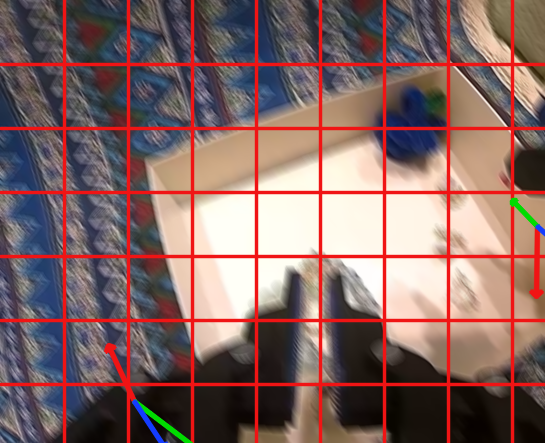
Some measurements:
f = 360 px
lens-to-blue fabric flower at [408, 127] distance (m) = 0.207
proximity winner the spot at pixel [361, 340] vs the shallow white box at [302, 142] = spot at pixel [361, 340]
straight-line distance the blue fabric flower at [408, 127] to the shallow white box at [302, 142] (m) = 0.069
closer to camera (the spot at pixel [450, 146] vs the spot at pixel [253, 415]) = spot at pixel [253, 415]
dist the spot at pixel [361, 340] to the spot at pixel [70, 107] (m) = 0.249
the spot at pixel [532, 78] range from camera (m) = 0.245
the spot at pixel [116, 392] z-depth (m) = 0.068
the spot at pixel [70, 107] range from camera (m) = 0.224
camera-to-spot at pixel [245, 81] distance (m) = 0.256
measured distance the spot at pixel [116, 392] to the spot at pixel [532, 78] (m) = 0.368
